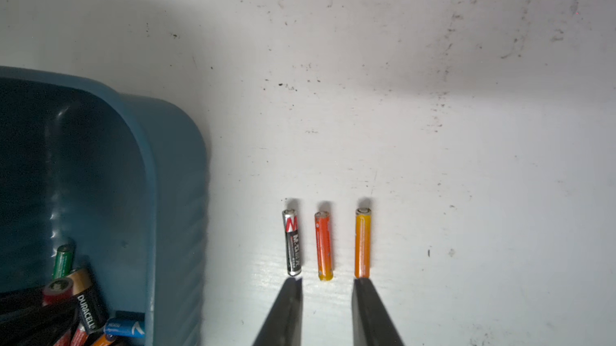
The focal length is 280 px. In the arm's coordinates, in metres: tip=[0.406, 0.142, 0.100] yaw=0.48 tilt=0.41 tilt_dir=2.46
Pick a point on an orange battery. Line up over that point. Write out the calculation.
Orange battery: pixel (320, 218)
Where the gripper would land: (344, 204)
Error right in the image ≈ -0.015 m
Error up in the image ≈ -0.007 m
Image right, in the arm's axes = (cos(yaw), sin(yaw)) = (cos(0.48), sin(0.48)) = (0.887, 0.462)
Image up, in the arm's axes = (-sin(yaw), cos(yaw)) = (-0.462, 0.887)
Move = error right × image right + error up × image up = -0.015 × (0.887, 0.462) + (-0.007) × (-0.462, 0.887) = (-0.010, -0.013) m
Goal = tip + move = (0.406, 0.142) + (-0.010, -0.013) = (0.396, 0.129) m
Length of the move = √((-0.010)² + (-0.013)²) = 0.016 m
Lined up to begin with (within 0.02 m)? 0.016 < 0.02, so yes
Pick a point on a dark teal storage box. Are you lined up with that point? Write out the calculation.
Dark teal storage box: pixel (56, 157)
Where the gripper would land: (344, 204)
Error right in the image ≈ -0.233 m
Error up in the image ≈ 0.023 m
Image right, in the arm's axes = (cos(yaw), sin(yaw)) = (cos(0.48), sin(0.48)) = (0.887, 0.462)
Image up, in the arm's axes = (-sin(yaw), cos(yaw)) = (-0.462, 0.887)
Move = error right × image right + error up × image up = -0.233 × (0.887, 0.462) + 0.023 × (-0.462, 0.887) = (-0.217, -0.087) m
Goal = tip + move = (0.406, 0.142) + (-0.217, -0.087) = (0.189, 0.055) m
Length of the move = √((-0.217)² + (-0.087)²) = 0.234 m
Lined up (within 0.02 m)? 0.234 ≥ 0.02, so no
